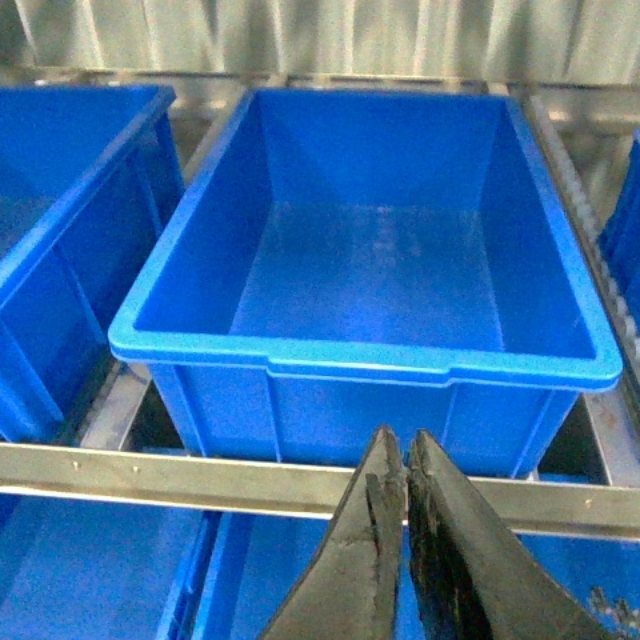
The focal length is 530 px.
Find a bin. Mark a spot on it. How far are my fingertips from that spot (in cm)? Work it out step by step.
Where the fingertips would meet: pixel (396, 439), depth ~ 10.2 cm
Bin: pixel (367, 266), depth ~ 70.1 cm
Ahead = object depth - fingertip depth = 70.1 - 10.2 = 59.9 cm
Right of the fingertips ~ 1.4 cm
Down from the fingertips ~ -10.1 cm
Straight-line distance = sqrt(ahead**2 + right**2 + down**2) = sqrt(59.9**2 + 1.4**2 + (-10.1)**2) = 60.8 cm
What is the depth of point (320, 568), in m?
0.07
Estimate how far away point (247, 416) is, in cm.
42.4
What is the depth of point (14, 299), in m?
0.43
